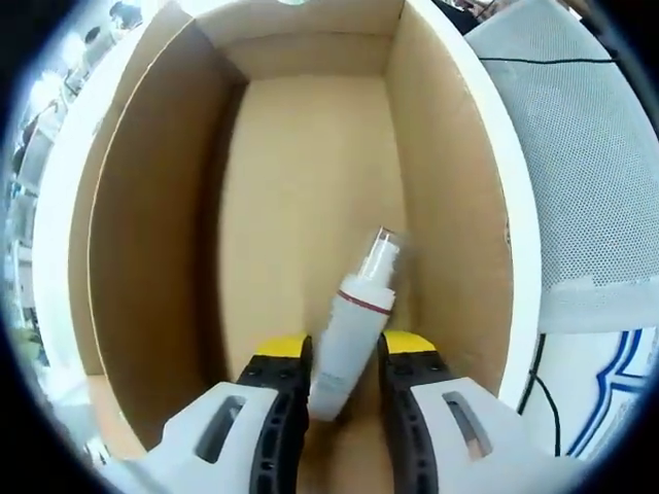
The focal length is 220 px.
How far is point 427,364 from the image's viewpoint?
72mm

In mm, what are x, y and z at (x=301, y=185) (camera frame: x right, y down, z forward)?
(-25, -35, 139)

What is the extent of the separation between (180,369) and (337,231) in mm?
137

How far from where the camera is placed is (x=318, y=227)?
136 millimetres

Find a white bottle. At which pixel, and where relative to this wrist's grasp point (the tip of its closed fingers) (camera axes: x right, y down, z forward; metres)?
(355, 324), offset (0.011, -0.008, -0.022)

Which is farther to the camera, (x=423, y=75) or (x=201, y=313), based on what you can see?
(x=201, y=313)

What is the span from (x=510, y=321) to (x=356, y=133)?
147mm

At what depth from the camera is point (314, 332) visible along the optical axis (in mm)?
128

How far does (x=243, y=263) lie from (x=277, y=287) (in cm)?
2.7

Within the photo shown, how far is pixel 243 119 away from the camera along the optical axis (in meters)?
0.14

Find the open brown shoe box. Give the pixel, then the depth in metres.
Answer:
(154, 207), 0.086 metres

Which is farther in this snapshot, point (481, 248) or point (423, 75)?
point (423, 75)

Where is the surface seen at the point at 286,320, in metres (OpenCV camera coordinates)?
(-0.033, 0.051, 0.128)

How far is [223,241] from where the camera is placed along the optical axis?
0.13m

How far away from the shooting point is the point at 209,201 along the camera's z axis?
0.14 metres

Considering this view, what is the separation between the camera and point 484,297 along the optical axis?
61 mm

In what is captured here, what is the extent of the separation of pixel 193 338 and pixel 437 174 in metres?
0.17

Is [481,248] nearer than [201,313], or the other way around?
[481,248]

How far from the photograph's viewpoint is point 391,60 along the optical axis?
128 millimetres
